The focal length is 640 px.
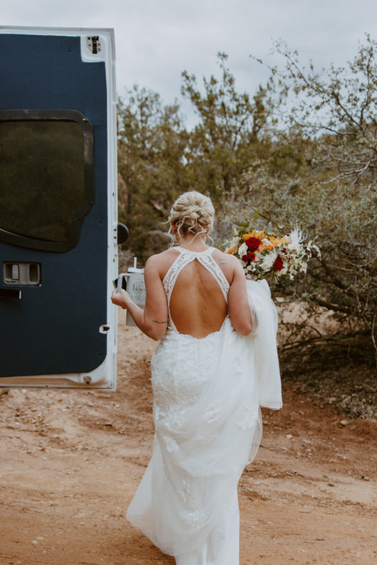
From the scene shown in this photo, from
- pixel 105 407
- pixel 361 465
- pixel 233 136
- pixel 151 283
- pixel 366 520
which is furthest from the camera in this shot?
pixel 233 136

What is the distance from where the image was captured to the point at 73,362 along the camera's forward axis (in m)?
3.62

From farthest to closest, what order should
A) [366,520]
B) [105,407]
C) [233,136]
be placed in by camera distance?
1. [233,136]
2. [105,407]
3. [366,520]

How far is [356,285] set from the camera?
726cm

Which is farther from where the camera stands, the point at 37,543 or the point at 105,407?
the point at 105,407

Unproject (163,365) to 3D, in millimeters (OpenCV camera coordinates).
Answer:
(-133, 454, 3446)

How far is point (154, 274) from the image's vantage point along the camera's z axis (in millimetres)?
3359

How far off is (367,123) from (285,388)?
3.65m

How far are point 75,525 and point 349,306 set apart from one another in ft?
15.0

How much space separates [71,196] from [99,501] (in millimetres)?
2437

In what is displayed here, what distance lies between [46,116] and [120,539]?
2.57 meters

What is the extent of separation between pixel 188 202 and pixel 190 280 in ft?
1.35

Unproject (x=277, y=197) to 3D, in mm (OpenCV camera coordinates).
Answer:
(1048, -1002, 7542)

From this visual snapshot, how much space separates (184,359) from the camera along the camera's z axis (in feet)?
11.2

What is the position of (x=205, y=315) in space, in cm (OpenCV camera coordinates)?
(9, 18, 345)

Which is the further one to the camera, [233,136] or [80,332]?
[233,136]

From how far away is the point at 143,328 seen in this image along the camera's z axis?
3.43 metres

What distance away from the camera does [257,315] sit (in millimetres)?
3486

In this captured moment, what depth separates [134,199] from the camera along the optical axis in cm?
1793

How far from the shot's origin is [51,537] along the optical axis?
3864mm

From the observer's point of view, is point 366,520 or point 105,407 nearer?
point 366,520

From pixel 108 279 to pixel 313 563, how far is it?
211 centimetres

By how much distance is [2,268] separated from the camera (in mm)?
3531
